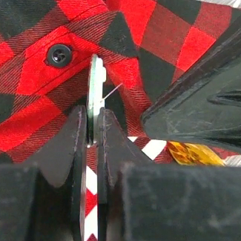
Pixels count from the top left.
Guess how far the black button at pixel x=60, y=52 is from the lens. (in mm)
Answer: 154mm
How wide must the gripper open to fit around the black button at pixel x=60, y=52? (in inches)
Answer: 0.5in
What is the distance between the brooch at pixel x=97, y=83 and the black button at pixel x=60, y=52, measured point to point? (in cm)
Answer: 2.9cm
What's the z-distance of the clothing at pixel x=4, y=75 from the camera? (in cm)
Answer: 15.2cm
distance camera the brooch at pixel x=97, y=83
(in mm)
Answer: 137mm
